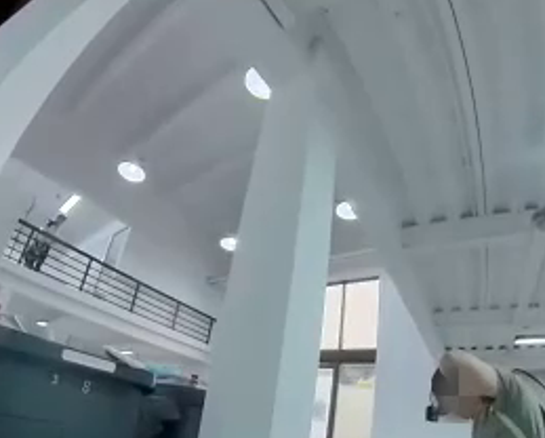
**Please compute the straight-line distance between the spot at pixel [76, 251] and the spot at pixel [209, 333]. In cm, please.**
362.3cm

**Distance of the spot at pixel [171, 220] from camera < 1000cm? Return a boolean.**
true

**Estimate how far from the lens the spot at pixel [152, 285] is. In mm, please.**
6331mm

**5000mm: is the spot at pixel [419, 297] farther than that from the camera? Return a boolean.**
false

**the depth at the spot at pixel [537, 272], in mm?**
2600mm

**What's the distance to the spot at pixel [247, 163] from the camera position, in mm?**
5299mm

